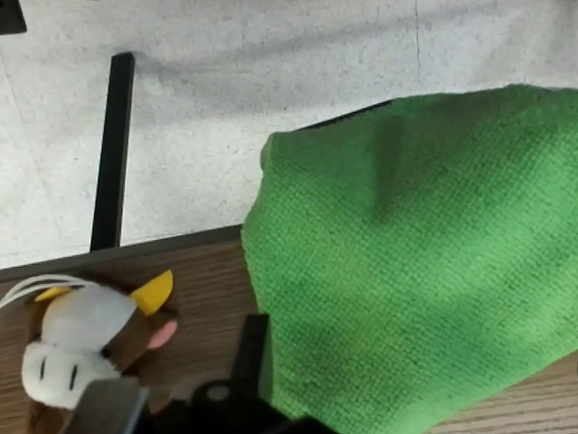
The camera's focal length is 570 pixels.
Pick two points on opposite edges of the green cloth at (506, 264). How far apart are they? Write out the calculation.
Actual size ≈ 10.8 cm
Edge pixels: (424, 96), (553, 360)
Size in pixels = √((553 − 424)² + (360 − 96)²) = 294 px
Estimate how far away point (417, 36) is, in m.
0.877
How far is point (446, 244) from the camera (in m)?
0.180
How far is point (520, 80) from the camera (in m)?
0.884
